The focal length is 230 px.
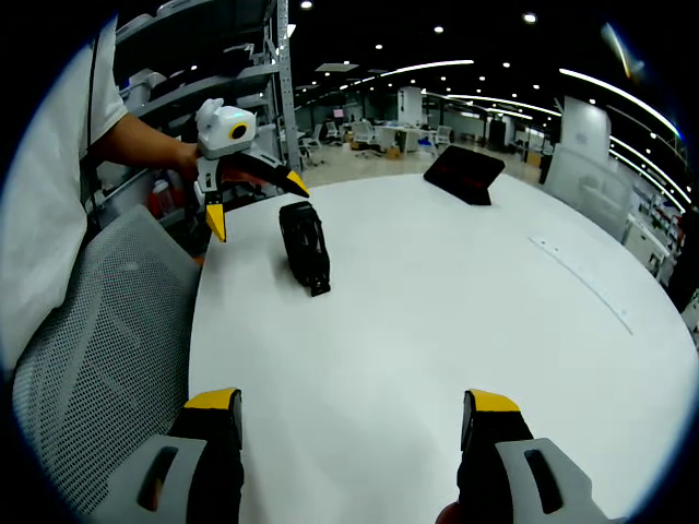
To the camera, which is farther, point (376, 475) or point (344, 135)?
point (344, 135)

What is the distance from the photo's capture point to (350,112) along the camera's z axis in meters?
4.931

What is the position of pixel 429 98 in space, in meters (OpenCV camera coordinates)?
(1.986, -4.599, 4.411)

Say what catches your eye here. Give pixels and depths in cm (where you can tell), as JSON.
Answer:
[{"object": "tape measure", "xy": [305, 247], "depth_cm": 25.4}, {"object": "mesh chair", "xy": [98, 328]}]

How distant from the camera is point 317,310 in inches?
9.78

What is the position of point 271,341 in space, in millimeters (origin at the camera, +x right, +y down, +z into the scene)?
(-82, 65, 217)

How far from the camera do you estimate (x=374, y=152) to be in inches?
166.07

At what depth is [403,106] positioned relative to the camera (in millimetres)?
4565

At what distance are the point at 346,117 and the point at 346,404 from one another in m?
6.408

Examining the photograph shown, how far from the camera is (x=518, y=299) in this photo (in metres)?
0.240

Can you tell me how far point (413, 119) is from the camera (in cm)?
475.2

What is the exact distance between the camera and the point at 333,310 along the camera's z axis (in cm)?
24.7

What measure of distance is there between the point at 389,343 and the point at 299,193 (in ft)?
0.772

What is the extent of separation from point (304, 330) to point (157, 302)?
0.668ft

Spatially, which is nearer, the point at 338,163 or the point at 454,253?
the point at 454,253

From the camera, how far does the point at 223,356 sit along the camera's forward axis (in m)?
0.201

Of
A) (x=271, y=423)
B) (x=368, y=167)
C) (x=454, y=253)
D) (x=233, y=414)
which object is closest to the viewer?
(x=233, y=414)

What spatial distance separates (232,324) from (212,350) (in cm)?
4.0
